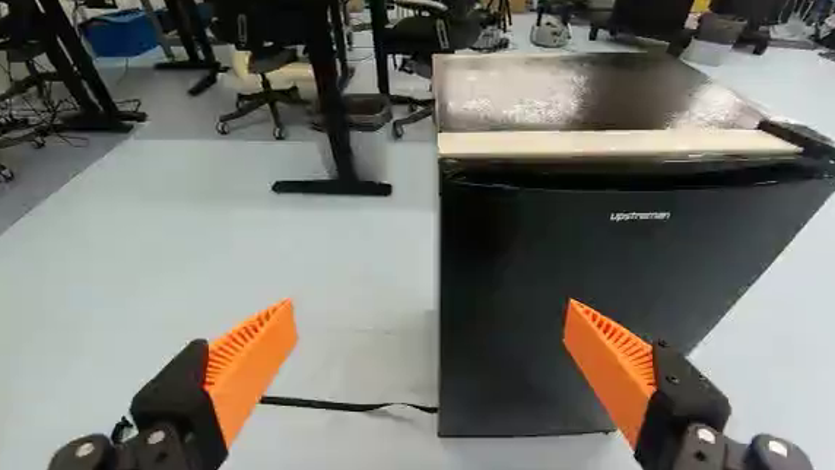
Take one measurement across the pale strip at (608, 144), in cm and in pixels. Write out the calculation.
Actual size ≈ 42.1 cm
Opposite edges: (438, 147), (787, 141)
Size in the image = sqrt((787 - 438)^2 + (147 - 141)^2) = 349 px
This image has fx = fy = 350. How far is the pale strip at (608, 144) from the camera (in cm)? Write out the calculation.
Depth = focal length * actual size / size in the image = 350 * 42.1 / 349 = 42.2 cm
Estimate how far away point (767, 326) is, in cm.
113.1
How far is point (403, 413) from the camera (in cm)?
92.0
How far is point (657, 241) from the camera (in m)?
0.43
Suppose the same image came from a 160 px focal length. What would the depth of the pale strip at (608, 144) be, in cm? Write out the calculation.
Depth = focal length * actual size / size in the image = 160 * 42.1 / 349 = 19.3 cm
